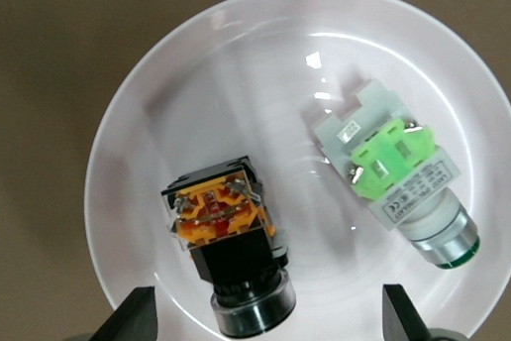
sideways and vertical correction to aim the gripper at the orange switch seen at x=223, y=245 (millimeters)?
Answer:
Left 17 mm, up 25 mm
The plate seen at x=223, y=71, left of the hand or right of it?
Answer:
Left
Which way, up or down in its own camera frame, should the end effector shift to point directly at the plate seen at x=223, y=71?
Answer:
Up
